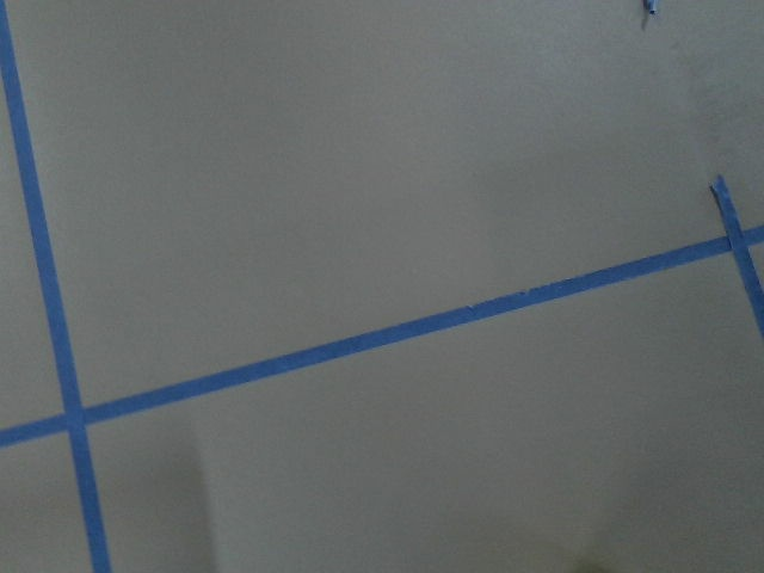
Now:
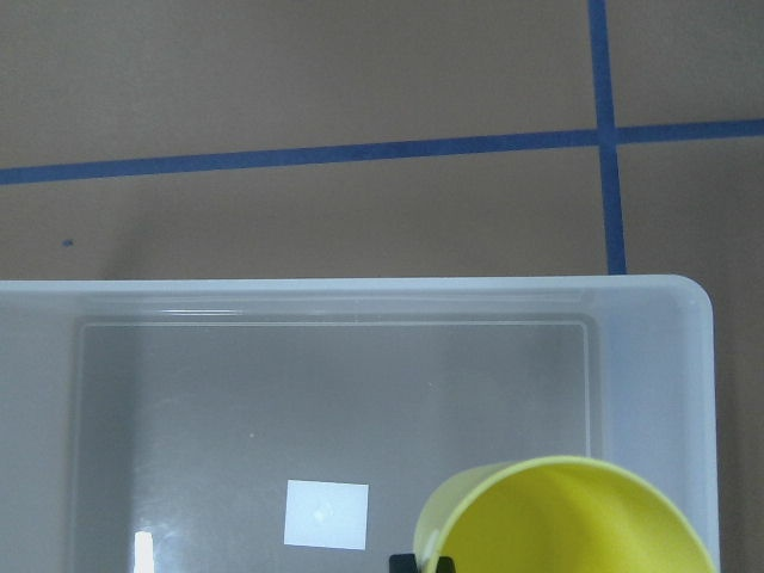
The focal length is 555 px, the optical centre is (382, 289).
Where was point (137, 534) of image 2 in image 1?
out of view
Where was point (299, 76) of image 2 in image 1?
out of view
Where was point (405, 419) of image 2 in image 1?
out of view
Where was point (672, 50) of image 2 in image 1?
[134, 320]
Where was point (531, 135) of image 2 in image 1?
[6, 434]
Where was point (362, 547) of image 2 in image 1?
out of view
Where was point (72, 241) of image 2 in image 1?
out of view
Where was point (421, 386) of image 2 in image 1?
out of view
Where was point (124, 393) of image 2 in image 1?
out of view
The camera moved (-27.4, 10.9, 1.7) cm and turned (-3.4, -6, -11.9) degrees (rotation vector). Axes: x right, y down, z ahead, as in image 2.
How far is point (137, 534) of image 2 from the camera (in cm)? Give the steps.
In image 1: out of view, so can't triangulate
Depth by eye: about 31.2 cm
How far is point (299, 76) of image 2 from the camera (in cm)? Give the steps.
In image 1: out of view, so can't triangulate
Depth by eye: about 33.0 cm
